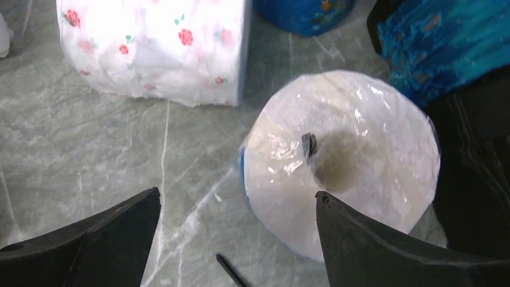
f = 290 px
Q: If the gripper moves 4 cm straight forward, do its fingertips undershoot the position level with the plain white roll at pixel (372, 165)?
A: Nope.
Q: in the photo, does the plain white roll at pixel (372, 165) have to go down or up to get to the shelved blue roll at pixel (307, 17)?
A: Up.
Q: which way from the shelved blue roll at pixel (307, 17) are the jaws in the image, right or left?
A: Left.
